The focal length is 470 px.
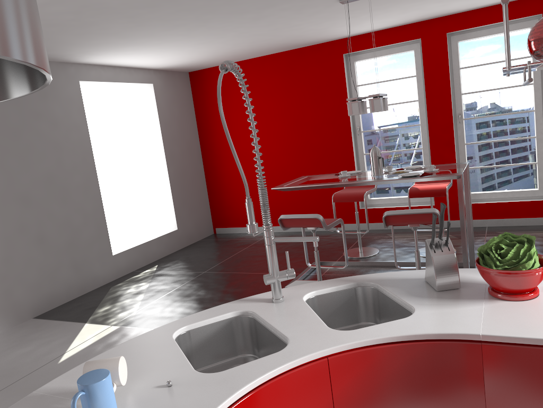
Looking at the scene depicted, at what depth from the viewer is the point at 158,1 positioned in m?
3.52

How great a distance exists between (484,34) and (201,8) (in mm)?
3576

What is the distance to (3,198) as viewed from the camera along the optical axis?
4571 millimetres

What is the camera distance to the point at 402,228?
6353 millimetres

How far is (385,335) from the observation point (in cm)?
145

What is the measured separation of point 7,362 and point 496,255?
3.79 metres

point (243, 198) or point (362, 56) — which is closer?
point (362, 56)

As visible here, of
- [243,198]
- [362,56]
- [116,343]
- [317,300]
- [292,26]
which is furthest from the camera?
[243,198]

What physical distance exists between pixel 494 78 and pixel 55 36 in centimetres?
482

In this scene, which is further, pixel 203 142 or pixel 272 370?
pixel 203 142

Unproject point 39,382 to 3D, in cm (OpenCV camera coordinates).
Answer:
(-167, 128, 338)

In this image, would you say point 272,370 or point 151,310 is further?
point 151,310

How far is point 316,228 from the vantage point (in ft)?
12.8

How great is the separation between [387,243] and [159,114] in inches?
142

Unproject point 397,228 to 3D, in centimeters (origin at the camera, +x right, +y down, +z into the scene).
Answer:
(171, 33, 637)

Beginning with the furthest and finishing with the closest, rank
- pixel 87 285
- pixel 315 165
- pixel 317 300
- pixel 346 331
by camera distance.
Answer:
pixel 315 165
pixel 87 285
pixel 317 300
pixel 346 331

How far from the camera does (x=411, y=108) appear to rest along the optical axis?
613 cm

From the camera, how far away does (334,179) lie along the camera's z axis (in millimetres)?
4519

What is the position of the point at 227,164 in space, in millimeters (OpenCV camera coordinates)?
(-695, -620, 7382)

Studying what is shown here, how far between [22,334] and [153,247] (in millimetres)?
2269

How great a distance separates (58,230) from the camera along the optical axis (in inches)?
201

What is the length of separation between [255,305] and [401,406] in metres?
0.65

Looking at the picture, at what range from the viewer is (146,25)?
418cm
